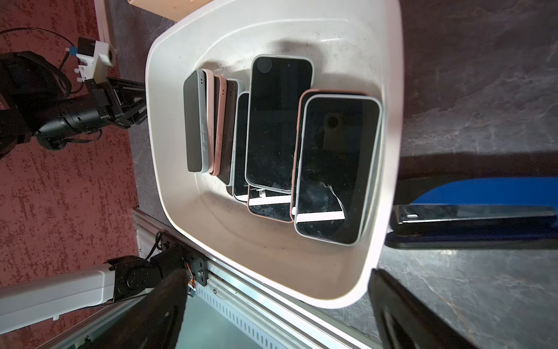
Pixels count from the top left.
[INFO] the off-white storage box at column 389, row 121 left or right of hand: Right.
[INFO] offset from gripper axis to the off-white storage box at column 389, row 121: 7.5 cm to the right, 5.8 cm up.
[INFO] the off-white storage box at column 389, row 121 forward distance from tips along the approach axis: 6.8 cm.
